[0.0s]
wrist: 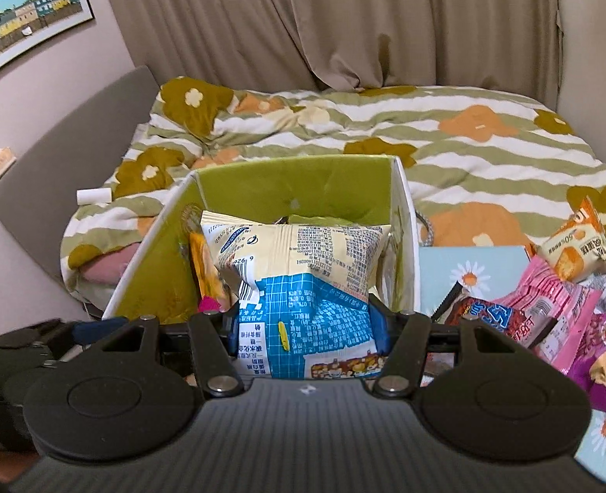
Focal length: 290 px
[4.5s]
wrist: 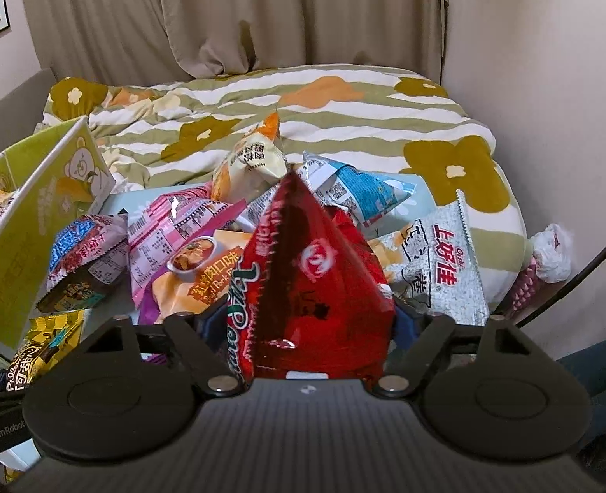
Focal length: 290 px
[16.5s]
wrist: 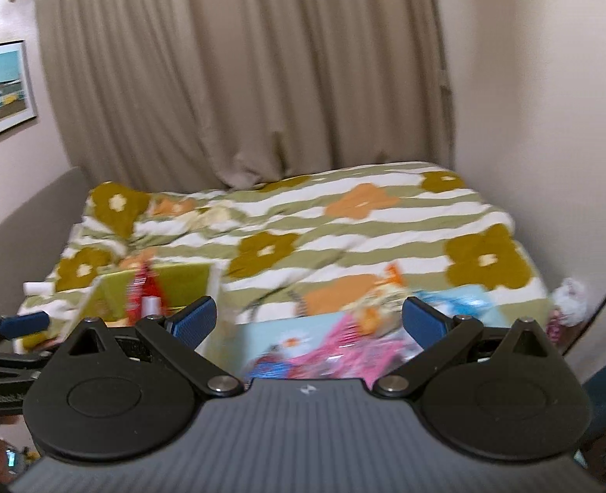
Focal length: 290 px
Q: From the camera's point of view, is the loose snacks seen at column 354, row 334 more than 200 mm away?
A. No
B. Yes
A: B. Yes
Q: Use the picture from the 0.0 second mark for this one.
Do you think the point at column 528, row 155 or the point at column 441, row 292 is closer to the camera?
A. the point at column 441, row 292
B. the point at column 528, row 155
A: A. the point at column 441, row 292
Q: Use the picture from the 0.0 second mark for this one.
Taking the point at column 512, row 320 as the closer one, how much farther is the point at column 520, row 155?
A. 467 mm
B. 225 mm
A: A. 467 mm
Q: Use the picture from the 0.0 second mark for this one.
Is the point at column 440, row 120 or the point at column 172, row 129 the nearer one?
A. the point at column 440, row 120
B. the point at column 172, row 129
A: A. the point at column 440, row 120
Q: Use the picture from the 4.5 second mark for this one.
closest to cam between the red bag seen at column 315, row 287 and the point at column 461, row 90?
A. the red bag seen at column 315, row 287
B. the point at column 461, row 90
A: A. the red bag seen at column 315, row 287
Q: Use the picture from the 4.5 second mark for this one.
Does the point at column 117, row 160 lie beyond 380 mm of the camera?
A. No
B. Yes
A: B. Yes
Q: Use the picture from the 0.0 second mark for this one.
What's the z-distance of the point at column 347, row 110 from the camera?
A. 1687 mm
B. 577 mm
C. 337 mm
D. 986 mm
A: D. 986 mm
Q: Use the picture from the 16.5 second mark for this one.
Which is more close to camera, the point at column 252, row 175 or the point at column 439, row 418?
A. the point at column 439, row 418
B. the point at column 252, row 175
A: A. the point at column 439, row 418
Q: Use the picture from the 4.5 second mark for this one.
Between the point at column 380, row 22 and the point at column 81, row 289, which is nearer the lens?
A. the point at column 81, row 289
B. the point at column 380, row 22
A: A. the point at column 81, row 289
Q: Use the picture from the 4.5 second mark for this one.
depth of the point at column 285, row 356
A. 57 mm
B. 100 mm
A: B. 100 mm
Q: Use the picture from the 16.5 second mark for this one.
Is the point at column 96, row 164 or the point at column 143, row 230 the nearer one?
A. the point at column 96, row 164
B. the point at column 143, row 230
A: B. the point at column 143, row 230
